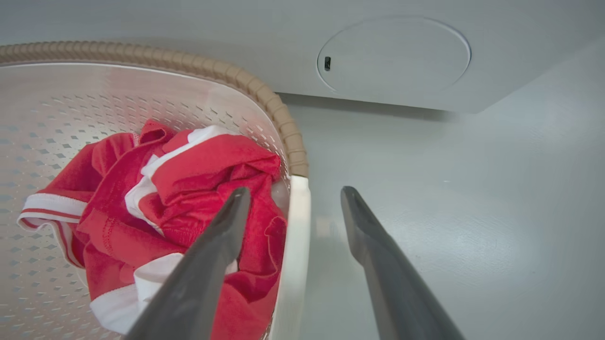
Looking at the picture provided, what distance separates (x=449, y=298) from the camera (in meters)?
0.21

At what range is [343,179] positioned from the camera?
0.25 meters

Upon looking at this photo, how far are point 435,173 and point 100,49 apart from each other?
0.973ft

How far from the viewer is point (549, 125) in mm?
224

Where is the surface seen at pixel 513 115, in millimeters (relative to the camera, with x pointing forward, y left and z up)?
(231, -214, 74)

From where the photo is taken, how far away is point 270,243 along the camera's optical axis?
0.14 meters

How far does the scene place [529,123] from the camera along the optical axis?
0.23m

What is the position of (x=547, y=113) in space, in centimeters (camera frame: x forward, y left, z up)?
(22.6, -24.8, 7.6)

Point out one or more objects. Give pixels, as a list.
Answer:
- round cover plate (394,54)
- washer (473,28)

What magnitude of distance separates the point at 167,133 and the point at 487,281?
0.31 meters

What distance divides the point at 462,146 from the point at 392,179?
7.7 cm

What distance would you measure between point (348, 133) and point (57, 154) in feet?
0.92

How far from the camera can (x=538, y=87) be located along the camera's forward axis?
0.23 m

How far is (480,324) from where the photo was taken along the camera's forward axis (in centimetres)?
20.7

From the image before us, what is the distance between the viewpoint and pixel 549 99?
0.745 ft
